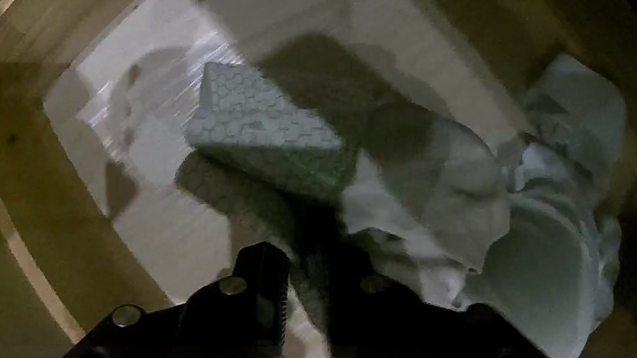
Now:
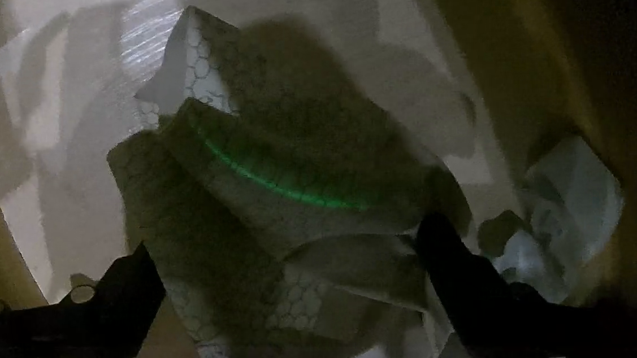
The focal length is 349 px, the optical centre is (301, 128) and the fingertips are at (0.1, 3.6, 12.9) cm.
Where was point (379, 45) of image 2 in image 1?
[376, 28]
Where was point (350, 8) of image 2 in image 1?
[347, 8]
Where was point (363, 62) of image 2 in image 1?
[366, 46]
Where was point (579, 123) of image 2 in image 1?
[563, 43]
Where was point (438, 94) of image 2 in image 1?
[434, 52]
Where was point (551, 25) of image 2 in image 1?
out of view
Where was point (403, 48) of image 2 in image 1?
[395, 26]
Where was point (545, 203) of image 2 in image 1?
[552, 117]
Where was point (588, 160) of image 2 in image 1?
[579, 71]
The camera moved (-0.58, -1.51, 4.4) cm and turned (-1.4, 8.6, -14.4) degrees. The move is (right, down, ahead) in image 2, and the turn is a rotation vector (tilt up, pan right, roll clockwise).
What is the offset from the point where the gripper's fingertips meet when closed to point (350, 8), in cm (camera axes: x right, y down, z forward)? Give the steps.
Same point in image 1: (347, 8)
Lens distortion: too large to triangulate
Depth ≈ 14.0 cm
Right of the camera ≈ 2.0 cm
Down from the camera ≈ -5.0 cm
Offset = (right, down, depth) - fingertips = (2.0, -5.0, 14.0) - (0.1, 3.6, 12.9) = (1.9, -8.6, 1.1) cm
Between the fingers? no
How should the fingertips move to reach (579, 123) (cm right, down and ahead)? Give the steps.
Same point in image 1: (563, 43)
Lens distortion: noticeable, but triangulation still works here
With the camera's turn undone = (563, 43) rotated by (1.4, -8.6, 14.4) degrees = (502, 98)
Parallax in x = 502 - 579 = -77 px
Pixels from centre = 502 - 301 = 201 px
Depth = (focal length * move right - pixels from centre * move ahead) / parallax = (349 * (-0.58) - 201 * 4.4) / (-77) = (-202.42 - 884.4) / (-77) = -1086.82 / (-77) = 14.1 cm
Right of the camera ≈ 14.7 cm
Down from the camera ≈ -0.3 cm
Offset = (right, down, depth) - fingertips = (14.7, -0.3, 14.1) - (0.1, 3.6, 12.9) = (14.6, -3.9, 1.2) cm
Between the fingers? no
